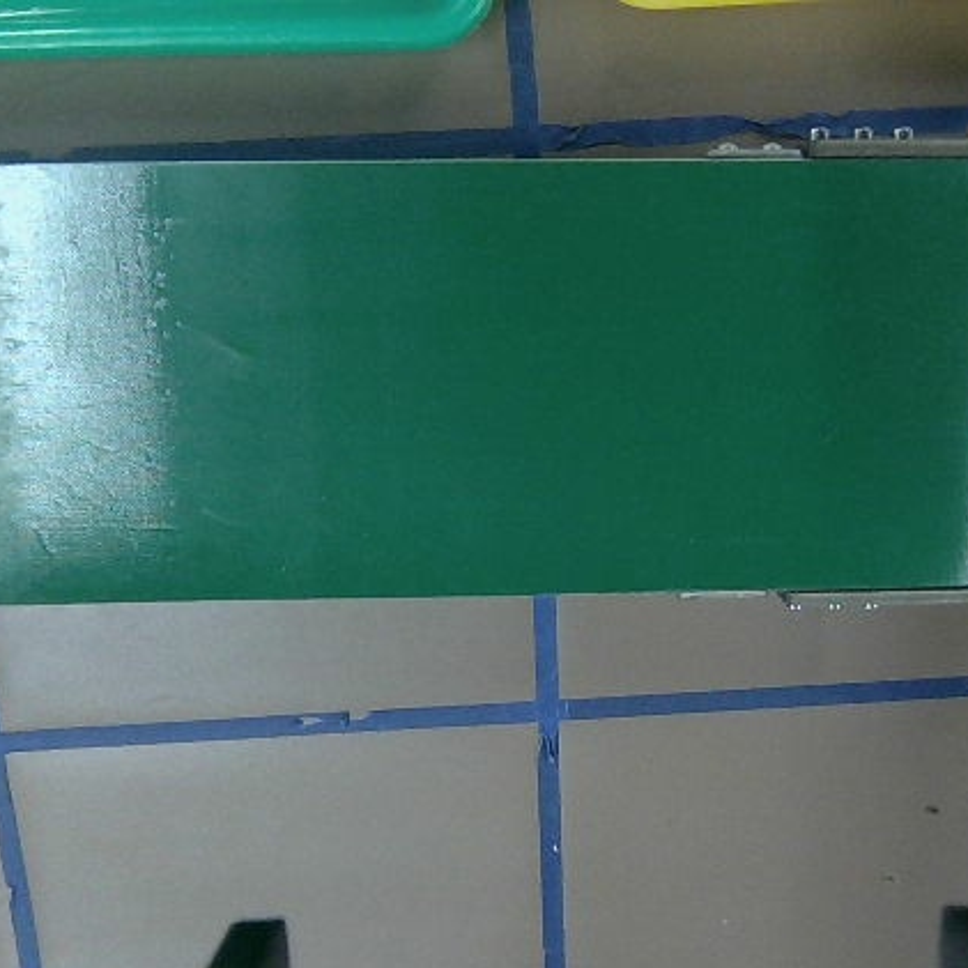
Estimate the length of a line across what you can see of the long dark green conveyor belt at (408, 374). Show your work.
Actual span: about 14.6 cm
Edge pixels: (406, 165), (412, 595)
Apparent span = sqrt((412 - 406)^2 + (595 - 165)^2) = 430 px
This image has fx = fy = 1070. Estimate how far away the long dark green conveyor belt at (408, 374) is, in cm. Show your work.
Distance = focal length * actual span / apparent span = 1070 * 14.6 / 430 = 36.3 cm
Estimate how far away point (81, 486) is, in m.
0.37
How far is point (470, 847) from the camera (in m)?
0.49
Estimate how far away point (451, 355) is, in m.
0.37
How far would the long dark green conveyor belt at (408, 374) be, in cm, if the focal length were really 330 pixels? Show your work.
Distance = focal length * actual span / apparent span = 330 * 14.6 / 430 = 11.2 cm
